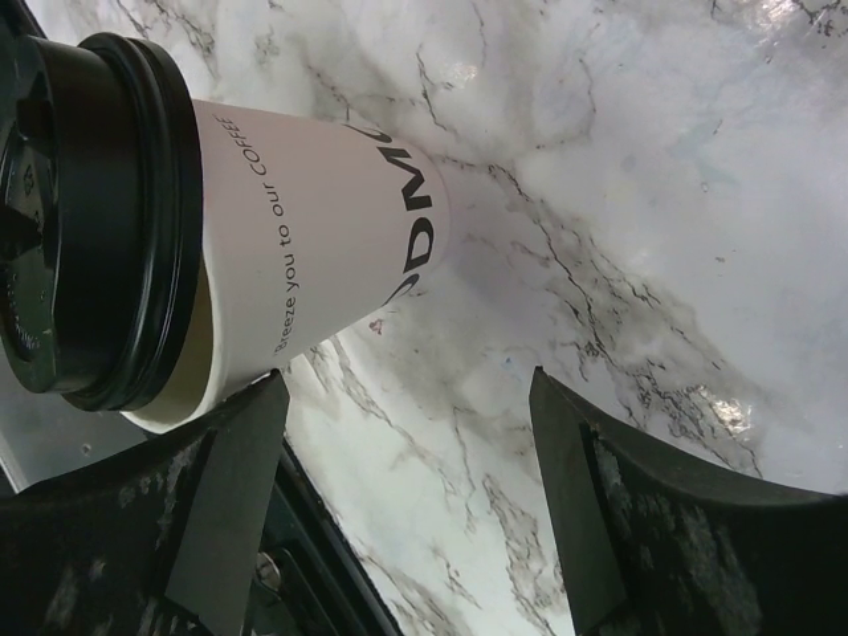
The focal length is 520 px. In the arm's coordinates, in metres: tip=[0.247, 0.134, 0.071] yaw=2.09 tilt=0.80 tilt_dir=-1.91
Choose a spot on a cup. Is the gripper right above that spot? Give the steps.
Cup: pixel (190, 241)
Where the gripper would land: (501, 333)
Gap right in the picture ≈ -0.012 m
Gap up in the picture ≈ 0.048 m
Picture right, in the arm's axes = (cos(yaw), sin(yaw)) = (cos(2.09), sin(2.09)) = (-0.496, 0.868)
Picture up, in the arm's axes = (-sin(yaw), cos(yaw)) = (-0.868, -0.496)
Move = gap right × picture right + gap up × picture up = -0.012 × (-0.496, 0.868) + 0.048 × (-0.868, -0.496) = (-0.036, -0.034) m
Goal = tip + move = (0.247, 0.134) + (-0.036, -0.034) = (0.211, 0.100) m
Length of the move = √((-0.036)² + (-0.034)²) = 0.050 m
Lined up (within 0.02 m)? 0.050 ≥ 0.02, so no
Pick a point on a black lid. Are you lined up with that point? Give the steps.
Black lid: pixel (101, 178)
Where the gripper would land: (501, 333)
Gap right in the picture ≈ -0.021 m
Gap up in the picture ≈ 0.060 m
Picture right, in the arm's axes = (cos(yaw), sin(yaw)) = (cos(2.09), sin(2.09)) = (-0.496, 0.868)
Picture up, in the arm's axes = (-sin(yaw), cos(yaw)) = (-0.868, -0.496)
Move = gap right × picture right + gap up × picture up = -0.021 × (-0.496, 0.868) + 0.060 × (-0.868, -0.496) = (-0.042, -0.048) m
Goal = tip + move = (0.247, 0.134) + (-0.042, -0.048) = (0.205, 0.086) m
Length of the move = √((-0.042)² + (-0.048)²) = 0.064 m
Lined up (within 0.02 m)? 0.064 ≥ 0.02, so no
